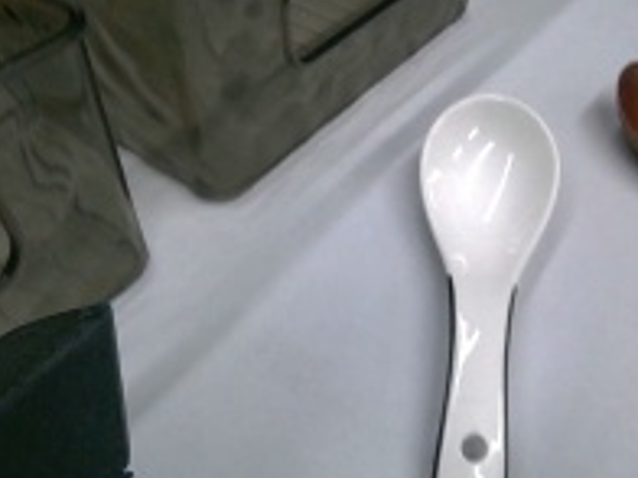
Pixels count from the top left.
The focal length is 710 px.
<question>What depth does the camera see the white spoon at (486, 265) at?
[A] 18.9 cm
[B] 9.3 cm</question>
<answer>[A] 18.9 cm</answer>
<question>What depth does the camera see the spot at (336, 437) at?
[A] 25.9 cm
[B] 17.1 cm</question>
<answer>[B] 17.1 cm</answer>
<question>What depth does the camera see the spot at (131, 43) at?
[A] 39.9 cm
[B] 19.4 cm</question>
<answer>[B] 19.4 cm</answer>
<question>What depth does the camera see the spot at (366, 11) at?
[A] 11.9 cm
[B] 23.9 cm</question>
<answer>[B] 23.9 cm</answer>
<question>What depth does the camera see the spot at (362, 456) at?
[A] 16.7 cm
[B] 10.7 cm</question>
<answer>[A] 16.7 cm</answer>
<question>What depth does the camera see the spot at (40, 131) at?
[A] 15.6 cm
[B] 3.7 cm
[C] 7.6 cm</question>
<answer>[A] 15.6 cm</answer>
